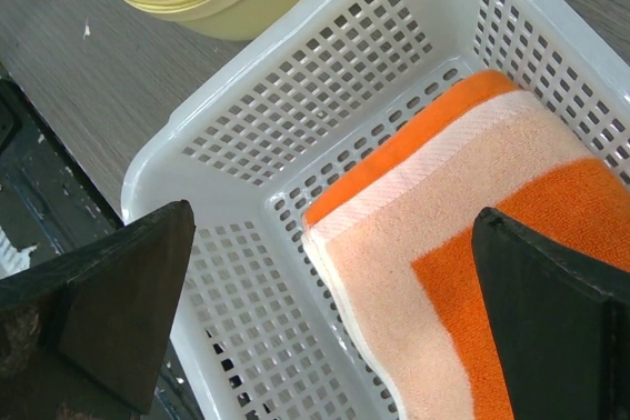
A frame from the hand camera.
The white perforated basket at (432, 11) should sit in the middle of the final image. Trimming is not allowed, only adding canvas: which side, right or left? -> Right
If this picture were projected onto a screen, which side would the white perforated basket at (432, 11) be on for the audience in front: right or left? -> Right
